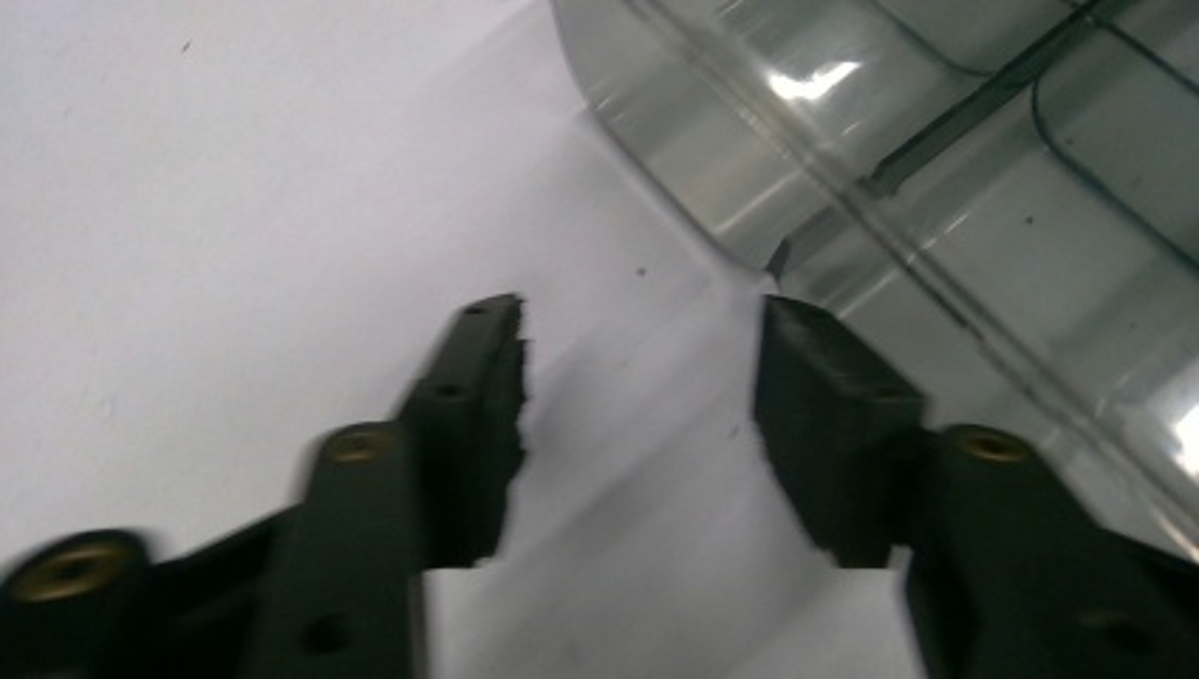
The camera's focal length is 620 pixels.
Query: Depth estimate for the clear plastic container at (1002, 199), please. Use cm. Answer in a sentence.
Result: That's 11.6 centimetres.
